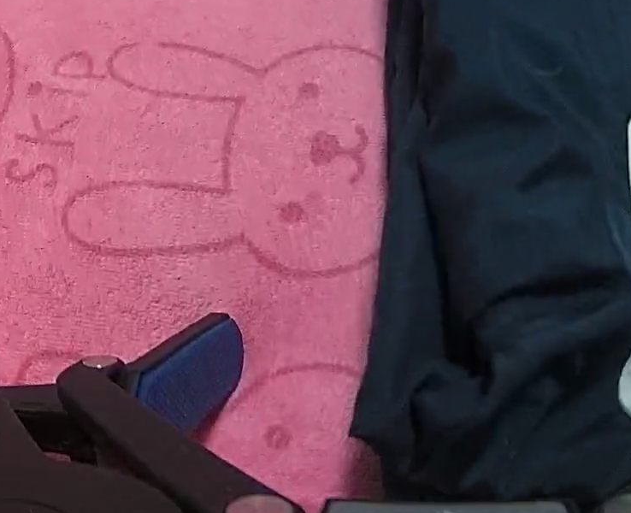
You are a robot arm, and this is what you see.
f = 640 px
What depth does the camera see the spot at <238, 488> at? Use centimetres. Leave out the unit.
7.3

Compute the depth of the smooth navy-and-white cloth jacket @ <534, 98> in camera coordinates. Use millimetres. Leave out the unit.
128

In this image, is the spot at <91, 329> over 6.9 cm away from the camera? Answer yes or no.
Yes.

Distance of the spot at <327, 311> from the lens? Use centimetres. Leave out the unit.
15.4

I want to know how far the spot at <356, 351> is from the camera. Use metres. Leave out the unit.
0.150

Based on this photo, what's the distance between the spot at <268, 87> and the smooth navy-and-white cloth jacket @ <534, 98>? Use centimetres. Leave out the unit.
8.7

